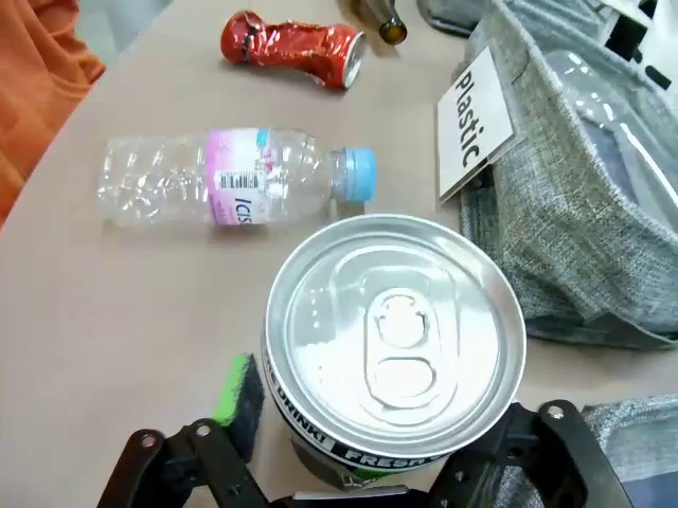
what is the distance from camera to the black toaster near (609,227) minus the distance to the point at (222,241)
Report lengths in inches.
Not in frame.

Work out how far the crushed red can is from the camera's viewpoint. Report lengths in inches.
11.2 inches.

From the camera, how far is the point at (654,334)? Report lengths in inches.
6.4 inches.

